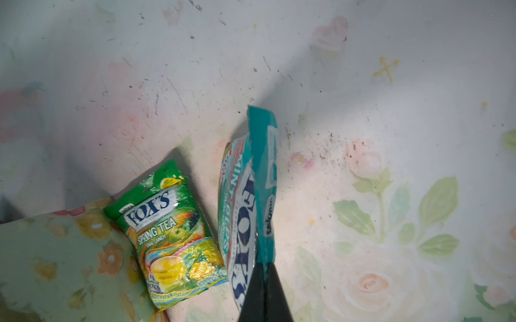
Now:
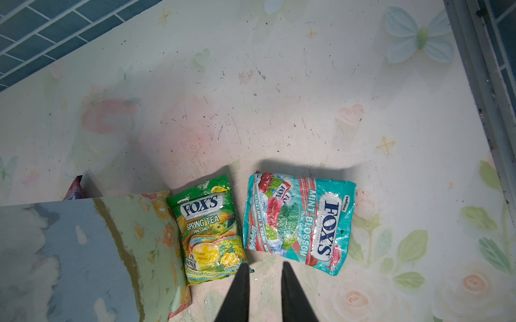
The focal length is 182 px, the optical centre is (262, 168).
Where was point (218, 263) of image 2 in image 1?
[188, 279]
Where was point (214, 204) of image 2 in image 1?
[166, 204]
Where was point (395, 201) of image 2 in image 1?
[408, 145]
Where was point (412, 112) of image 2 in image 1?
[418, 9]
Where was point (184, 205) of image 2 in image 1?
[128, 213]
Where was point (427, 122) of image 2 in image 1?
[441, 19]
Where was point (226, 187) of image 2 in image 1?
[179, 177]
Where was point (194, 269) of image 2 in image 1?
[159, 292]
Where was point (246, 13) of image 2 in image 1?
out of view
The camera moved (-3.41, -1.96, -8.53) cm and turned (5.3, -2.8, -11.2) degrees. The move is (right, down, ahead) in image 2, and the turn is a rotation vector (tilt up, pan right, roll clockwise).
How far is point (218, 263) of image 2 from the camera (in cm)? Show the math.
Match in image 1: (188, 279)
Lens distortion: small, but non-square pixels can throw off triangulation
Depth by eye ≈ 29.9 cm
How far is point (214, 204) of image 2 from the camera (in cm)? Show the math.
Match in image 1: (166, 204)
Lens distortion: small
Without the rotation = (166, 204) rotated by (-5.3, 2.8, 11.2) degrees = (169, 202)
Shift in x = 169 − 214 = -45 px
Pixels from centre = 169 − 262 = -93 px
Depth = (focal length × move right − pixels from centre × move ahead) ÷ shift = (182 × (-3.41) − (-93) × (-8.53)) ÷ (-45) = (-620.62 − 793.29) ÷ (-45) = -1413.91 ÷ (-45) = 31.4 cm
